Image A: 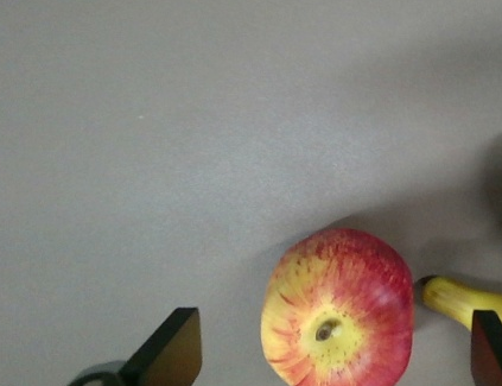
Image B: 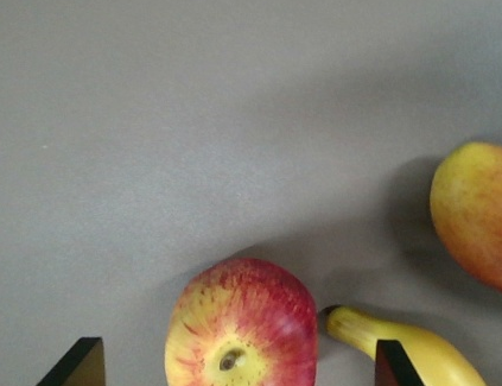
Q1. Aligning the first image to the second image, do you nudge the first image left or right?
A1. Left

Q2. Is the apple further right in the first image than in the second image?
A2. Yes

